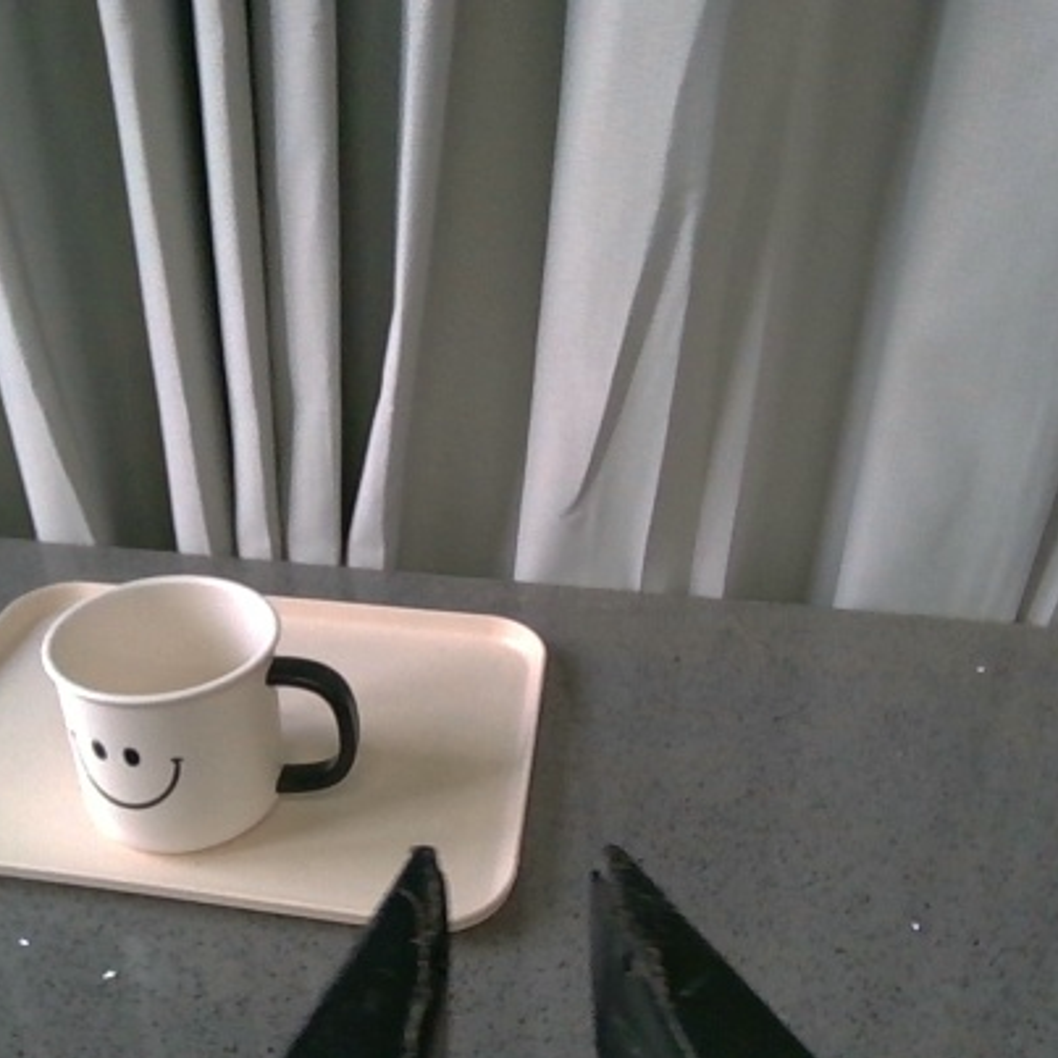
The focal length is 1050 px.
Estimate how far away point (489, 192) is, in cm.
52.4
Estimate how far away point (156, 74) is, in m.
0.52
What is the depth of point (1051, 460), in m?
0.53
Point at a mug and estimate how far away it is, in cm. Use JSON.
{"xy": [161, 668], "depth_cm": 49.1}
